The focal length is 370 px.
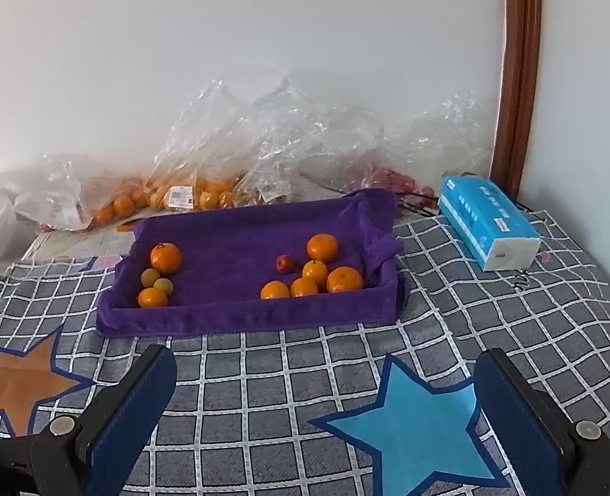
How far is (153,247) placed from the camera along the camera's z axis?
19.52 inches

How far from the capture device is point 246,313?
0.38 m

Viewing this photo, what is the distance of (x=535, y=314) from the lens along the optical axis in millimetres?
365

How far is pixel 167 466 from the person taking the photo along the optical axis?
258 mm

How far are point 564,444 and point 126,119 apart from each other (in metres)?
0.74

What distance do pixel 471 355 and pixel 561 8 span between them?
0.60 meters

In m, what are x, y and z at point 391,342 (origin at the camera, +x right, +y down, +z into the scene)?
(0.088, 0.097, 0.365)

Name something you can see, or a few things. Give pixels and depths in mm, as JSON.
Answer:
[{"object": "blue star", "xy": [414, 437], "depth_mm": 273}, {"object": "small red fruit", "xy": [282, 263], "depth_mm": 453}]

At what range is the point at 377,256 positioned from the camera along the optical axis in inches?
16.86

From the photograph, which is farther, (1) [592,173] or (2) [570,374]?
(1) [592,173]

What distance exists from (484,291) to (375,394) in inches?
7.54

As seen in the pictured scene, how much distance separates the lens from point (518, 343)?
34.0 centimetres

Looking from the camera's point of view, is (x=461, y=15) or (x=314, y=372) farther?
(x=461, y=15)

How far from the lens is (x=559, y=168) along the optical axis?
0.55m

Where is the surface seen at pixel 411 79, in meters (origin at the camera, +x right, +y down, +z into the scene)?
(0.195, -0.313, 0.617)

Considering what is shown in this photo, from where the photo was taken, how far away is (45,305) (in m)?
0.43

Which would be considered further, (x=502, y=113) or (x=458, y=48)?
(x=502, y=113)

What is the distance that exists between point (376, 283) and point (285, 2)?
1.582 feet
